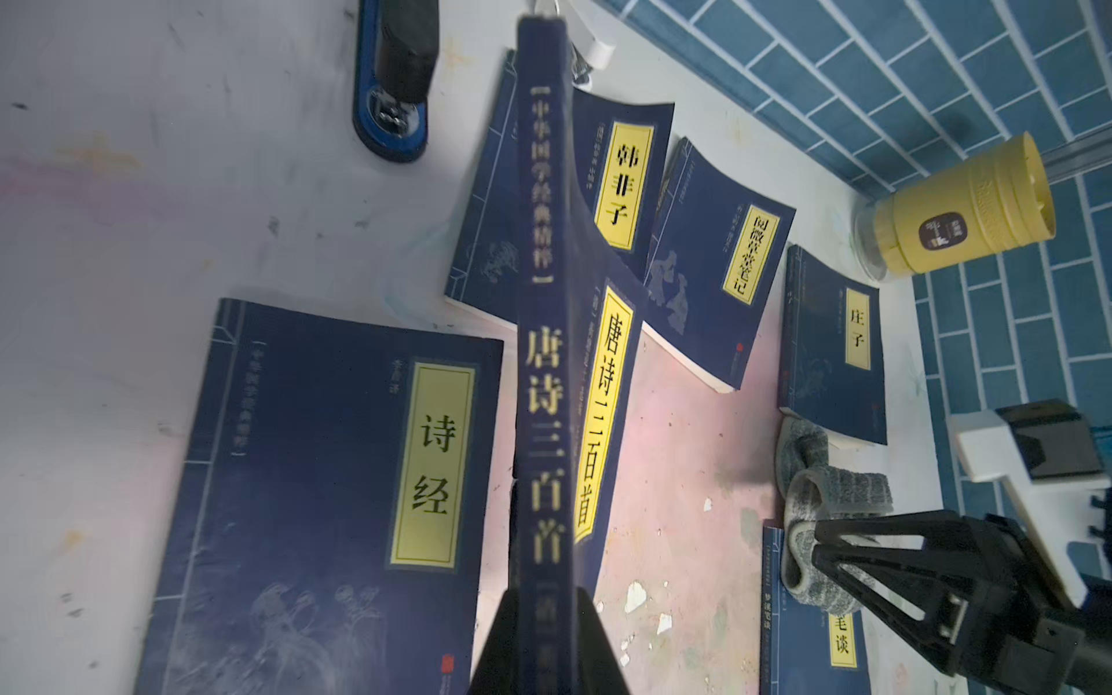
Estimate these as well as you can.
What depth would a depth sensor at the camera report for the cover @ (318,589)?
A: 13 inches
B: 7 inches
C: 25 inches
D: 49 inches
B: 7 inches
What distance is the yellow label @ (438,425) from the camera at?
A: 7 inches
B: 15 inches
C: 11 inches
A: 7 inches
Before I do anything, I need to know how wide the yellow label @ (438,425) is. (Unit: inches) Round it.
1 inch
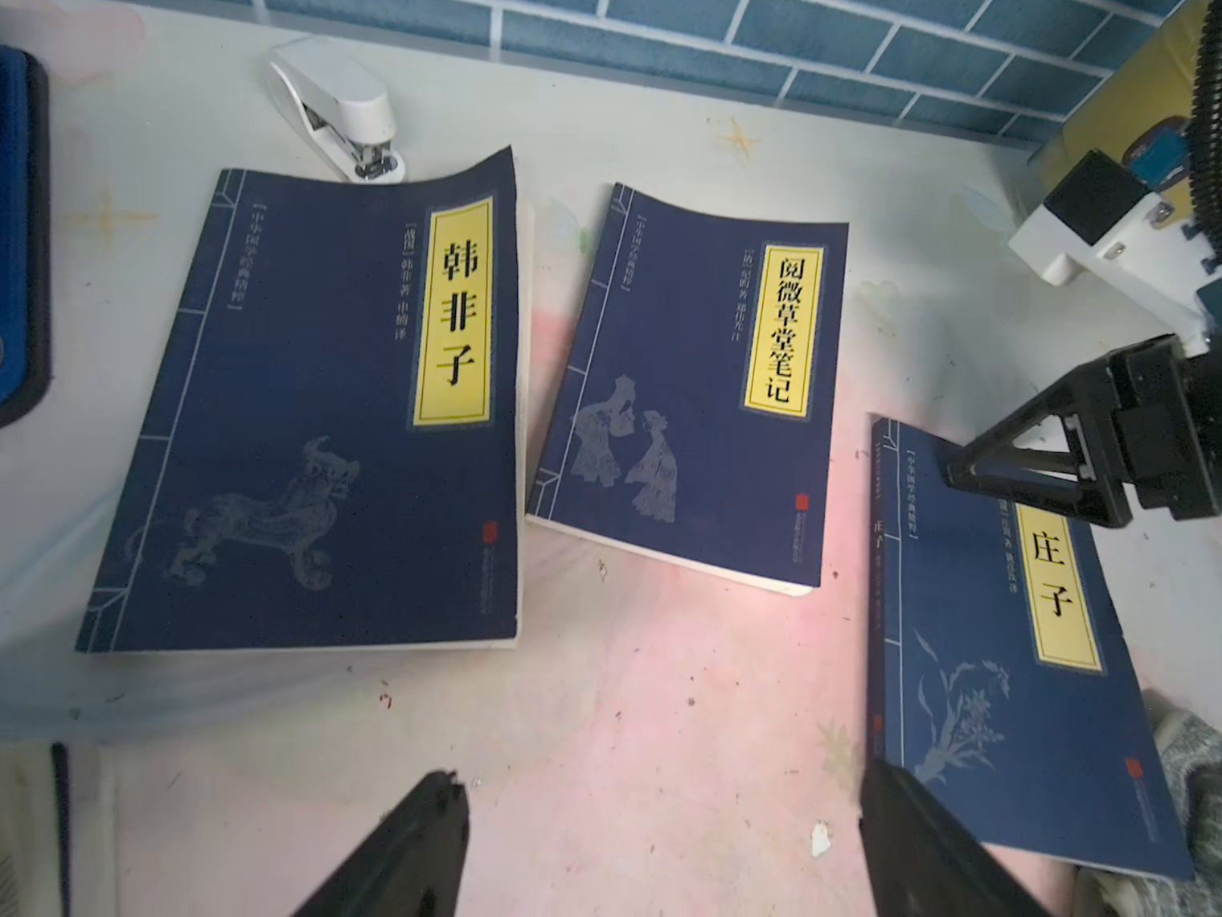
What depth would a depth sensor at the camera report for the white stapler?
A: 8 inches
B: 6 inches
C: 13 inches
D: 4 inches
A: 8 inches
What distance is the grey cloth from the camera at?
A: 69 inches
B: 11 inches
C: 20 inches
D: 37 inches
B: 11 inches
Before I do anything, I need to know how wide the larger book @ (319,516) is.
A: 5 inches
B: 3 inches
A: 5 inches
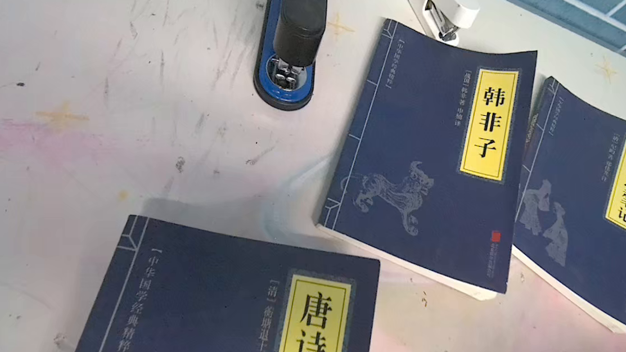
What depth would a depth sensor at the camera report for the larger book @ (228,328)?
A: 24 inches
B: 13 inches
C: 7 inches
C: 7 inches
What distance is the cover @ (422,192) from the camera at?
A: 10 inches
B: 19 inches
C: 33 inches
A: 10 inches
Before I do anything, I need to know how wide the cover @ (422,192) is.
A: 5 inches
B: 11 inches
A: 5 inches
